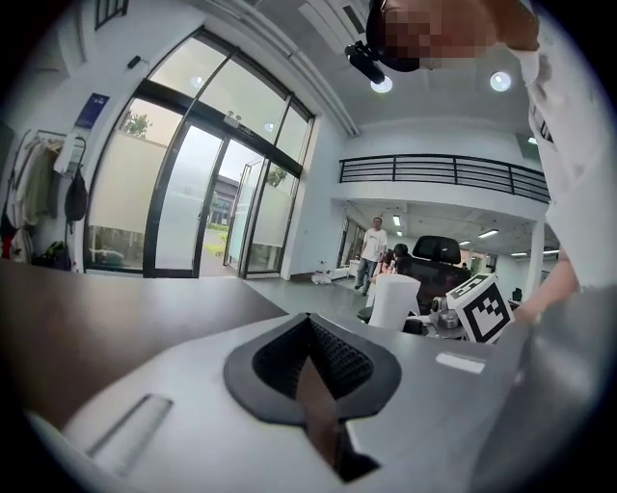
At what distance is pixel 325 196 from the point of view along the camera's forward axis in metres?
3.773

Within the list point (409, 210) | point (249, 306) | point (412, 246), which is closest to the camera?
point (249, 306)

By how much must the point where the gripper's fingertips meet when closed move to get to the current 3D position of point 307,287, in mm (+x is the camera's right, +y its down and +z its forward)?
(-40, 914, 3021)

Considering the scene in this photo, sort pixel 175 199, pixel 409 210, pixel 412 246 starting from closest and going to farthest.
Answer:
pixel 175 199 → pixel 409 210 → pixel 412 246

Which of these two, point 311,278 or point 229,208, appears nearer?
point 229,208

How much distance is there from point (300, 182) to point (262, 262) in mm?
2000

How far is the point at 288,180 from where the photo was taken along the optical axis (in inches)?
124.35

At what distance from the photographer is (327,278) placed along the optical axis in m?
3.782

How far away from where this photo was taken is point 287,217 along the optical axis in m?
3.272

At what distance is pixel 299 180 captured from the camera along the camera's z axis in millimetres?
3279

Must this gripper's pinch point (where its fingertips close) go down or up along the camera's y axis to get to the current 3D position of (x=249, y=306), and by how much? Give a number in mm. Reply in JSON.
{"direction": "down", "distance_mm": 139}

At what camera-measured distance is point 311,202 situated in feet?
11.156

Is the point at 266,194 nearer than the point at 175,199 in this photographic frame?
No

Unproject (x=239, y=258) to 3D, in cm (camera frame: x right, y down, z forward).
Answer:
(-126.7, 27.8, 253.9)

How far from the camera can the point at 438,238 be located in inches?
33.16

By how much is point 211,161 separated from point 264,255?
200.8 centimetres

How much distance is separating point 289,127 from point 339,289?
4.111m

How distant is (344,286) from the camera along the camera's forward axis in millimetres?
3895

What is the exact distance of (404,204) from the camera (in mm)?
3420

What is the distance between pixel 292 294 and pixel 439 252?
7.515 feet

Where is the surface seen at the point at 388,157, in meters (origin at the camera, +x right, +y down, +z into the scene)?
(2.125, -2.281, 3.256)

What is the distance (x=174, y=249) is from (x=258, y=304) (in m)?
2.152

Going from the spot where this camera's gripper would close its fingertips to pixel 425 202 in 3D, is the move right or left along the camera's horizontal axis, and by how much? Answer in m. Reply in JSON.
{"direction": "right", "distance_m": 2.648}

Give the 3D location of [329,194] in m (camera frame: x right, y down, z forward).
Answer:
(0.573, -1.345, 3.910)

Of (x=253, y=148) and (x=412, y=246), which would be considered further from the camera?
(x=412, y=246)

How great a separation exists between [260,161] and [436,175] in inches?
154.50

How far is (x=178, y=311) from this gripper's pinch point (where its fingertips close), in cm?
38.1
